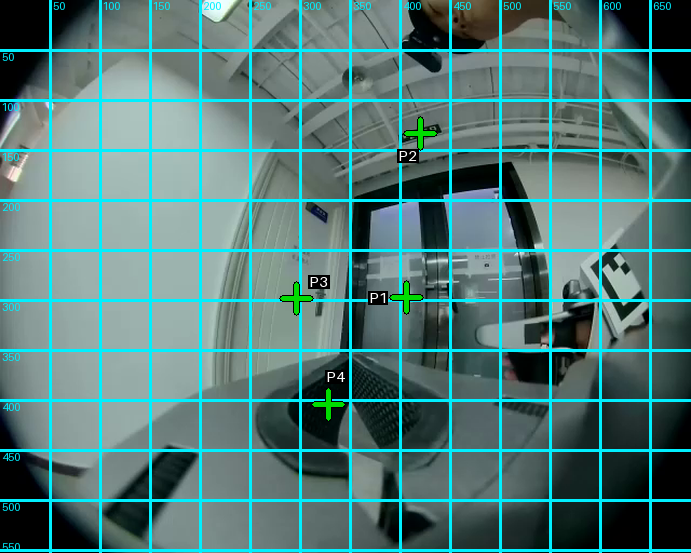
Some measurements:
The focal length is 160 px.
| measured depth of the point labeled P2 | 0.92 meters |
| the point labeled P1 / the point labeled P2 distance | 1.40 meters |
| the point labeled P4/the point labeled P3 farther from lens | the point labeled P3 |
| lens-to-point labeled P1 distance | 1.51 meters |
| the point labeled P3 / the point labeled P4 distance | 1.27 meters |
